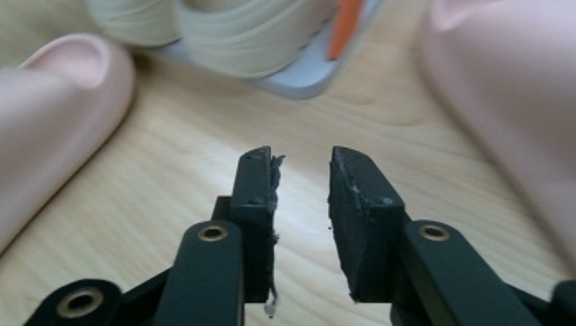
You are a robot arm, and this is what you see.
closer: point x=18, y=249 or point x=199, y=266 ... Point x=199, y=266.
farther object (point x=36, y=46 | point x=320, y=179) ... Point x=36, y=46.
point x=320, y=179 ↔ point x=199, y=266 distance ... 0.158 m.
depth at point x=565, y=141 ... 0.161 m.
